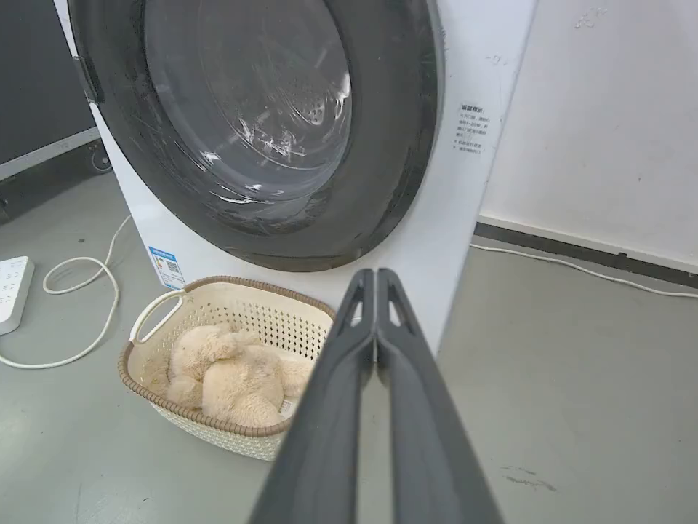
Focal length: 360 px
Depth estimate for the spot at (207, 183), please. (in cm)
53.8
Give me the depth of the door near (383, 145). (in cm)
36.3
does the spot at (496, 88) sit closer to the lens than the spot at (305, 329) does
yes
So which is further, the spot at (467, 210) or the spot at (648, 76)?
spot at (648, 76)
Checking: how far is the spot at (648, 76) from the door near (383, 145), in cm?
68.7
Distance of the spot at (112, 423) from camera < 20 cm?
no
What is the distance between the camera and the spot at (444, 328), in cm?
54.0
